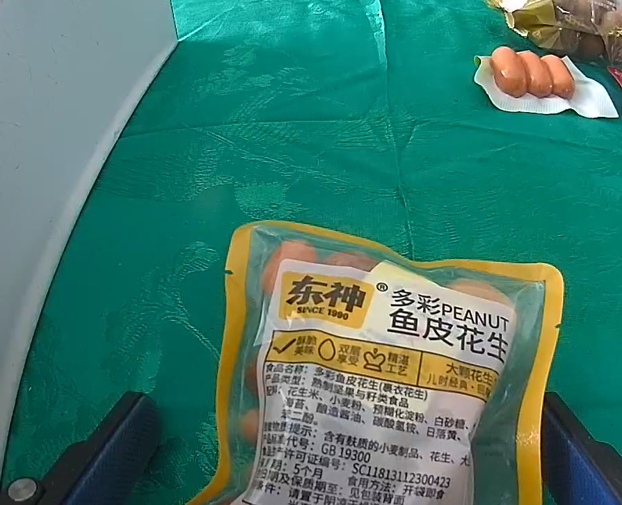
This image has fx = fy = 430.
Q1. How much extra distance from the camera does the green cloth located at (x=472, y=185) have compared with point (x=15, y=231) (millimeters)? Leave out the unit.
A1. 40

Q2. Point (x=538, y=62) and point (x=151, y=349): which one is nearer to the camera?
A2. point (x=151, y=349)

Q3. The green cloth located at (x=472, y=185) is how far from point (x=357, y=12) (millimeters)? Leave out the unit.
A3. 204

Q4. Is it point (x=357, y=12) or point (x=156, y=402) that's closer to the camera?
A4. point (x=156, y=402)

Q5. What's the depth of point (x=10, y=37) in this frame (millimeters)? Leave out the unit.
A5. 108

